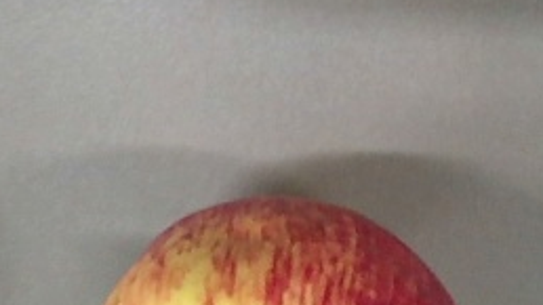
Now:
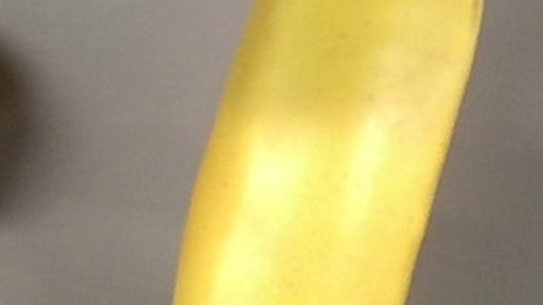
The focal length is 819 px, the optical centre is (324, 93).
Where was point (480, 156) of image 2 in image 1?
out of view
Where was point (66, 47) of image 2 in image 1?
[538, 134]
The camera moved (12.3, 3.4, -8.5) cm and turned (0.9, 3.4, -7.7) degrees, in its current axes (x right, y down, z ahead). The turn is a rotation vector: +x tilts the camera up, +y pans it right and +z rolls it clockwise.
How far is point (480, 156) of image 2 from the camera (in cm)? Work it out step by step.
Match in image 1: out of view, so can't triangulate
Depth by eye: about 27.6 cm
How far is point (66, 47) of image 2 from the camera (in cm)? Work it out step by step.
Match in image 1: (538, 134)
Lens distortion: small
With the camera's turn undone = (538, 134) rotated by (-0.9, -3.4, 7.7) degrees = (479, 171)
Shift in x = 479 - 66 = 413 px
Pixels from centre = 479 - 324 = 155 px
Depth = (focal length * move right - pixels from centre * move ahead) / shift = (819 * 12.3 - 155 * (-8.5)) / 413 = (10073.7 - (-1317.5)) / 413 = 11391.2 / 413 = 27.6 cm
